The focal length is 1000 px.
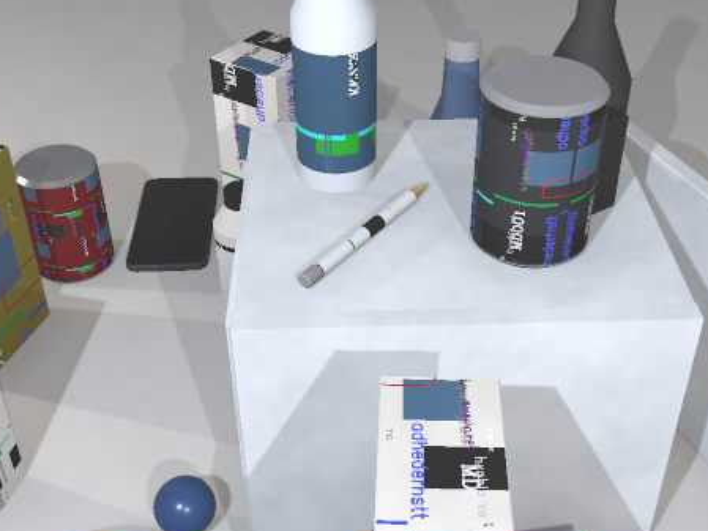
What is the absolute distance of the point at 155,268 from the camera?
94.9 centimetres

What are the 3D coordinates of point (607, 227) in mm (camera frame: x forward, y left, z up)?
(647, -164, 25)

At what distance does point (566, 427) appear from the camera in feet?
2.035

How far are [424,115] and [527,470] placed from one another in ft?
2.091

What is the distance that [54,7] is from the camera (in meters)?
1.479

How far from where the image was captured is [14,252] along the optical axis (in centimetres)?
83.5

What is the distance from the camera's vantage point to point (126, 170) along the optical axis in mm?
1103

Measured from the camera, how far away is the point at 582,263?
2.019ft

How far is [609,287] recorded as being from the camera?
23.46 inches

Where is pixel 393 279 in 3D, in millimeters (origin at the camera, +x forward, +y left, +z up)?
(605, -24, -9)

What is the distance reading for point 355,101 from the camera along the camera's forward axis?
64.8cm

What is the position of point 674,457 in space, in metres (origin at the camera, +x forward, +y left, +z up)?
(0.753, -0.242, -0.146)

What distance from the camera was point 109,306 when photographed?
91.1cm
